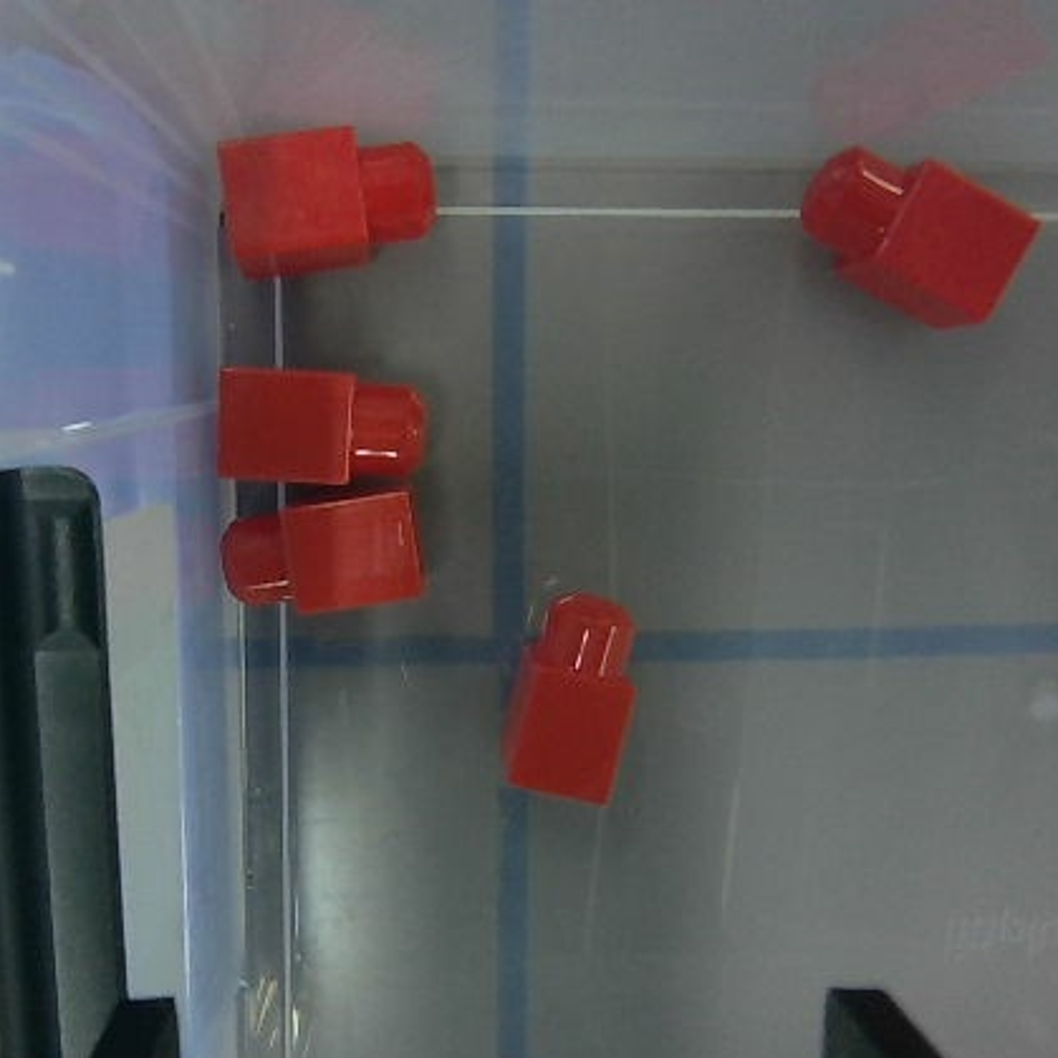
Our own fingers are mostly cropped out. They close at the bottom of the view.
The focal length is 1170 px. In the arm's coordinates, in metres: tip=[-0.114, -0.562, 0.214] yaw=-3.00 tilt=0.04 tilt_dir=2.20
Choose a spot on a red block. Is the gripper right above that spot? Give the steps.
Red block: at (922, 238)
Spot straight below the gripper: (435, 688)
Gap right in the image ≈ 0.132 m
Gap up in the image ≈ 0.131 m
Image right, in the arm's axes = (cos(yaw), sin(yaw)) = (cos(-3.00), sin(-3.00)) = (-0.990, -0.141)
Image up, in the arm's axes = (-sin(yaw), cos(yaw)) = (0.141, -0.990)
Move = gap right * image right + gap up * image up = 0.132 * (-0.990, -0.141) + 0.131 * (0.141, -0.990) = (-0.112, -0.148) m
Target = tip + move = (-0.114, -0.562) + (-0.112, -0.148) = (-0.226, -0.710) m
Length of the move = sqrt((-0.112)^2 + (-0.148)^2) = 0.186 m
Lined up (within 0.02 m)? 0.186 >= 0.02, so no
